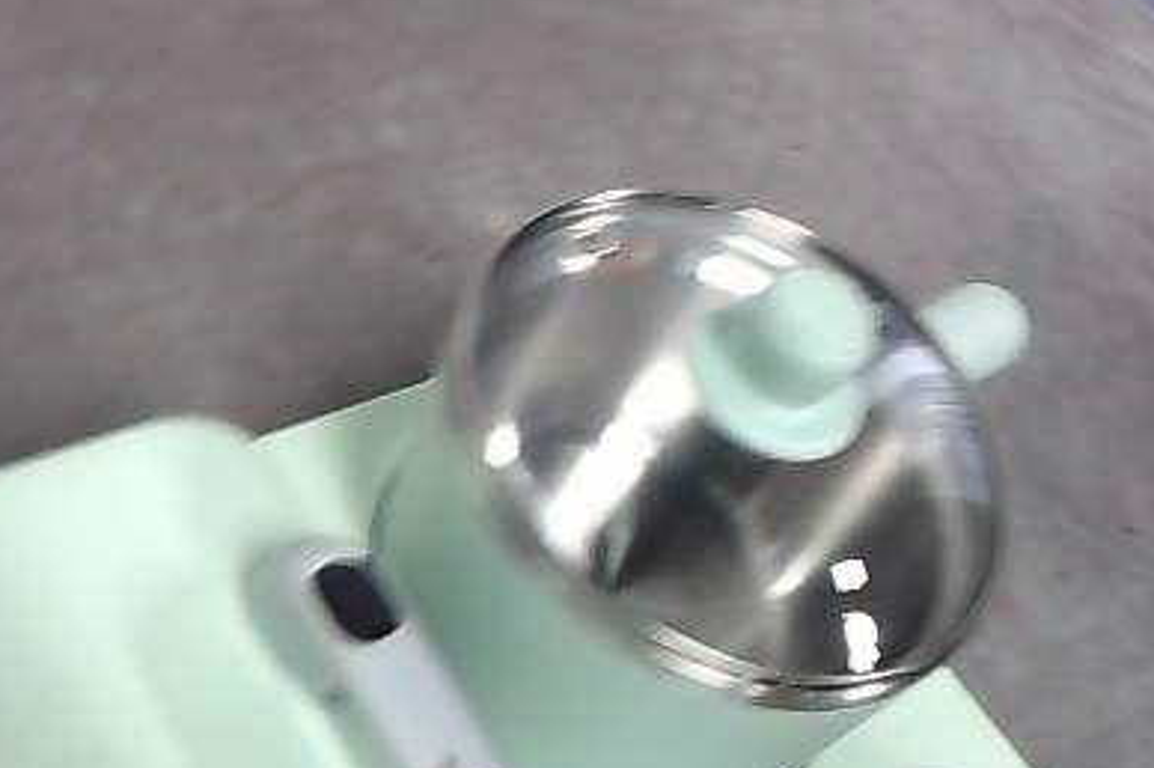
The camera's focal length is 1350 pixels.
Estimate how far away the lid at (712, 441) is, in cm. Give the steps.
Actual size ≈ 15.1 cm
Opposite edges: (447, 355), (996, 533)
Apparent size = √((996 - 447)² + (533 - 355)²) = 577 px
Depth = focal length · actual size / apparent size = 1350 · 15.1 / 577 = 35.3 cm
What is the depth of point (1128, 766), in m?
0.513
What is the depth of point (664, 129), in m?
0.659
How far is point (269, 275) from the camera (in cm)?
52.5
